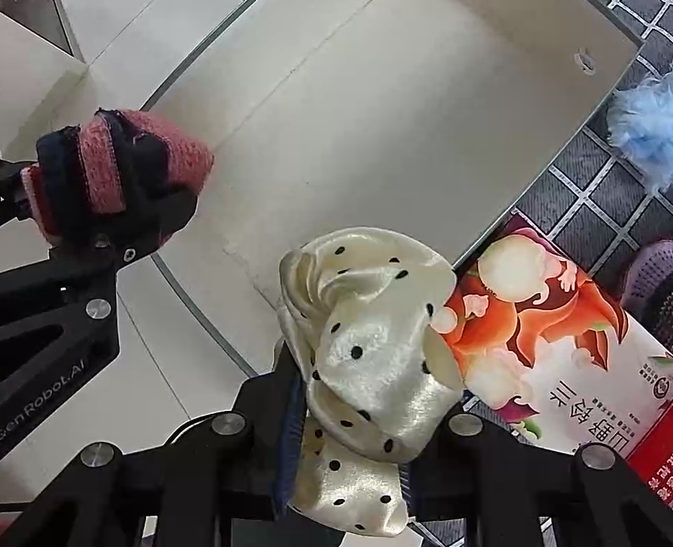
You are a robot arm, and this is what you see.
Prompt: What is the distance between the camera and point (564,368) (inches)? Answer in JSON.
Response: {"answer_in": 8.1}

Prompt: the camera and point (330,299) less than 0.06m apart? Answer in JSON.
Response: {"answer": false}

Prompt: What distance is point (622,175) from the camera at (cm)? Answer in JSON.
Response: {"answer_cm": 25.7}

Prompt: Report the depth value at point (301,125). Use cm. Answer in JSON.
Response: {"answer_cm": 31.8}

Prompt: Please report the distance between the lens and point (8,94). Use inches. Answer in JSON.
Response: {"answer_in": 38.9}

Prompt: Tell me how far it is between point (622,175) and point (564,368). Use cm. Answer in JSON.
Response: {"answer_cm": 15.5}

